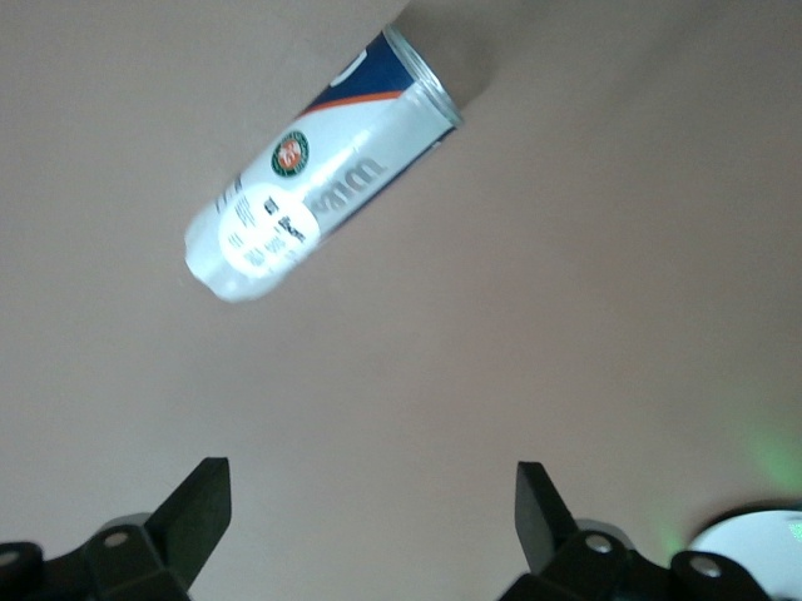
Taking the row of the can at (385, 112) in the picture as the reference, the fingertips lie below it.
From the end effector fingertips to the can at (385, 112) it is 8.1 inches.
